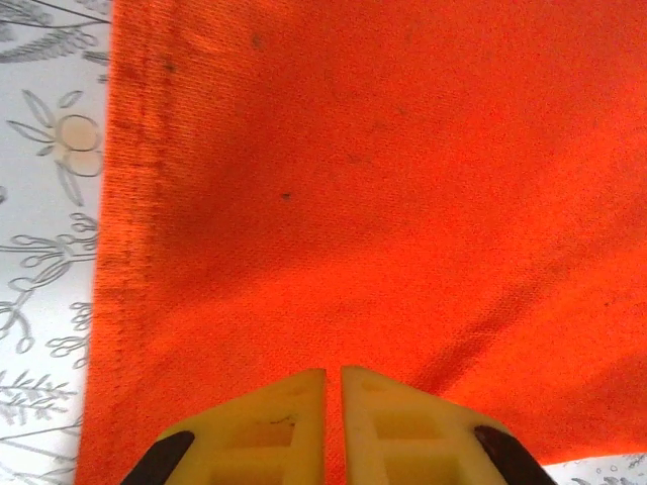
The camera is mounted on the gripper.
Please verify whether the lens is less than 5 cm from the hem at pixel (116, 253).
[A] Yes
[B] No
B
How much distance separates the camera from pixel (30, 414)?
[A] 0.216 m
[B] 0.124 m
B
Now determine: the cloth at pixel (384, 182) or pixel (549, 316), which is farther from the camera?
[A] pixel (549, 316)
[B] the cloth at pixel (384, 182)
A
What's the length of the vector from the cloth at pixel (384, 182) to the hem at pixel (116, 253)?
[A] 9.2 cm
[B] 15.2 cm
A
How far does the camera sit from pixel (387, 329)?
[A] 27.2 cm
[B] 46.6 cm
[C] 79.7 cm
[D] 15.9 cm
D
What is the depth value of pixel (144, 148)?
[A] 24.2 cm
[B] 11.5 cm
B
